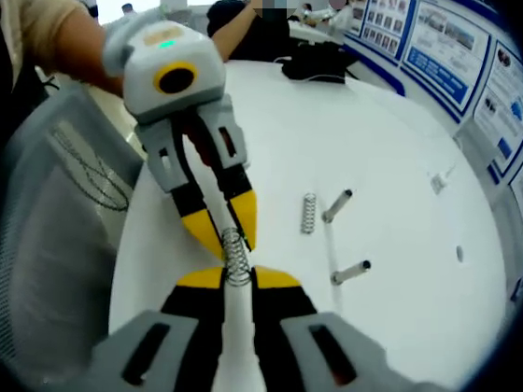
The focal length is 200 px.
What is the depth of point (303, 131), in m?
0.345
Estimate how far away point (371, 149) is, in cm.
33.3
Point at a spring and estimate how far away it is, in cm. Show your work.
Location: (233, 245)
Edges: (224, 258), (247, 255)
Size in pixels = sqrt((247 - 224)^2 + (258 - 255)^2) = 23 px
Real size ≈ 1.6 cm
Depth = focal length * real size / size in pixels = 200 * 1.6 / 23 = 13.9 cm
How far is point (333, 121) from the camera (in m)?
0.380
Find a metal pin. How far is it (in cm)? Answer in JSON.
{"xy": [328, 215], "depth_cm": 22.2}
